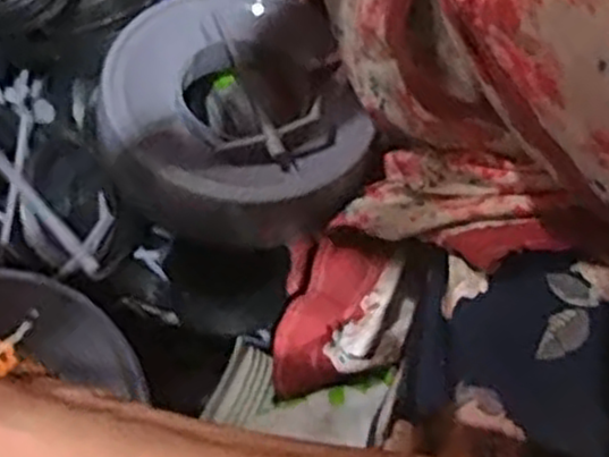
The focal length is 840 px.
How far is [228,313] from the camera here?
0.479 metres

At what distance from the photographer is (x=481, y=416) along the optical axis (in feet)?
1.025

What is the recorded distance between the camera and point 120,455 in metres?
0.213

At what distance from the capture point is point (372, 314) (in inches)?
18.51

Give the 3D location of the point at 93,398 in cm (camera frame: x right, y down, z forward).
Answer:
(-5.7, 4.6, 23.3)

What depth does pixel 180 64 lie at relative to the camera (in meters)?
0.469

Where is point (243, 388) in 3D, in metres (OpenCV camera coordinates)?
(-0.033, 0.087, 0.473)

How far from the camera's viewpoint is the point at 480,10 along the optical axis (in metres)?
0.262

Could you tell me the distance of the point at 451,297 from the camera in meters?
0.376

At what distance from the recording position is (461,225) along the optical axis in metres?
0.394

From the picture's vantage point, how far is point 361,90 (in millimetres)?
442
